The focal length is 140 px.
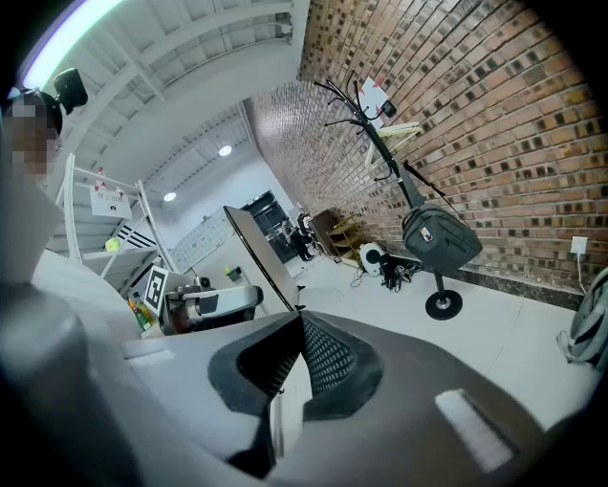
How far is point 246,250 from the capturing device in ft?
5.87

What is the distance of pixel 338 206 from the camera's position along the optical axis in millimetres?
2372

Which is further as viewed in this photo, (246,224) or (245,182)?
(245,182)

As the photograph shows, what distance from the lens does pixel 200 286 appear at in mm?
195

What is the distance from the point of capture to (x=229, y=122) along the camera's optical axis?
13.775 ft

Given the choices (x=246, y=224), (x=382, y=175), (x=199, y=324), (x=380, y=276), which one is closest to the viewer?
(x=199, y=324)

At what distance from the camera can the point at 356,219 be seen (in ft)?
6.85

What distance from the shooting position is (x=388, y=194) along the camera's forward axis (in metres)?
1.22

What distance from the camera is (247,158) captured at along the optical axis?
18.727ft

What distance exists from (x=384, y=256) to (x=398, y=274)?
0.27 m

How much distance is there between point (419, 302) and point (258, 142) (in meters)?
6.64

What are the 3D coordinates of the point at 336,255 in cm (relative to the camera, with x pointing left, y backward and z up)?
(-64.6, -278.6, -24.5)

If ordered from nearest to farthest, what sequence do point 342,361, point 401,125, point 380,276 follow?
point 342,361
point 401,125
point 380,276

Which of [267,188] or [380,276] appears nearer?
[380,276]

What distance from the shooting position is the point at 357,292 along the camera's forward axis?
1.70 metres

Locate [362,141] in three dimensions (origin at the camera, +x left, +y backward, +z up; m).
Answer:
(-0.528, -1.084, 0.917)

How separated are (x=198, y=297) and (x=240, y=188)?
670.7cm

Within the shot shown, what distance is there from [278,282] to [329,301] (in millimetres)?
756

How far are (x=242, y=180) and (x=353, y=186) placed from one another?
5.66 meters

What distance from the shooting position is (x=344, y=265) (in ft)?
8.71

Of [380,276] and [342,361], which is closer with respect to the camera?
[342,361]

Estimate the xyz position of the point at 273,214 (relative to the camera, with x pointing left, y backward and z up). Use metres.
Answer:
(1.311, -6.144, 1.249)

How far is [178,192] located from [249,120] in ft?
15.49
